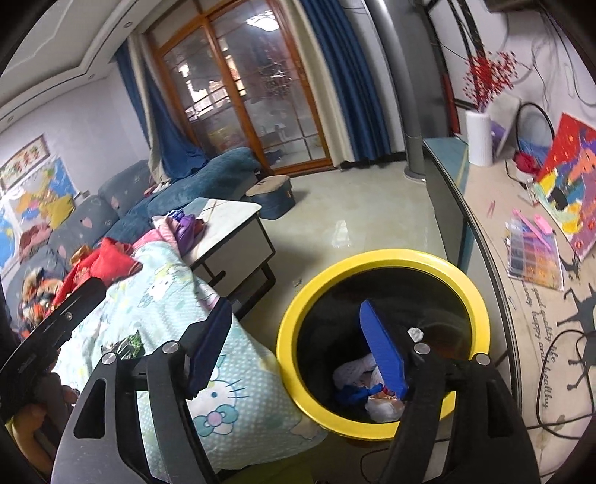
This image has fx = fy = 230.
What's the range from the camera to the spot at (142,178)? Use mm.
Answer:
2471
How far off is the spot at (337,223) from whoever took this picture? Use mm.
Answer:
1380
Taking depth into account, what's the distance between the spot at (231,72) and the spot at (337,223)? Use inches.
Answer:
78.6
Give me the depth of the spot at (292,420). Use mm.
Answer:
185
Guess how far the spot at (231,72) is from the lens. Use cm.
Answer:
184.9
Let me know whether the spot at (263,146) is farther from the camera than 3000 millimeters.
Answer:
No
